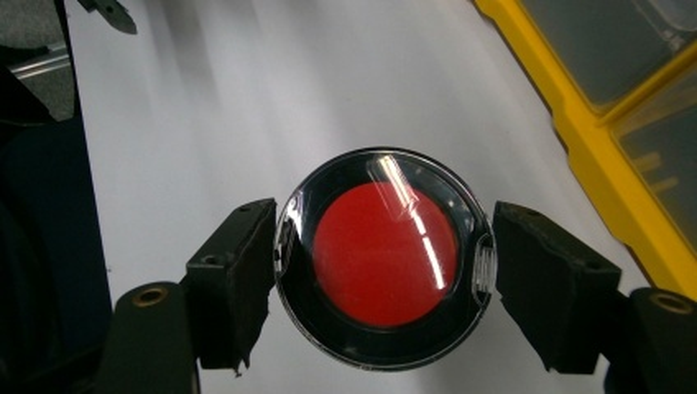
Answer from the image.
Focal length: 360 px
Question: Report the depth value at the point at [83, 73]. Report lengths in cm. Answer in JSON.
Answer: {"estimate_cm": 25.0}

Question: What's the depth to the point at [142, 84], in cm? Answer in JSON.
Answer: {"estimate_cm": 24.6}

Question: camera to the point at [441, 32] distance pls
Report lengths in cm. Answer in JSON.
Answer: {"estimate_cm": 24.9}

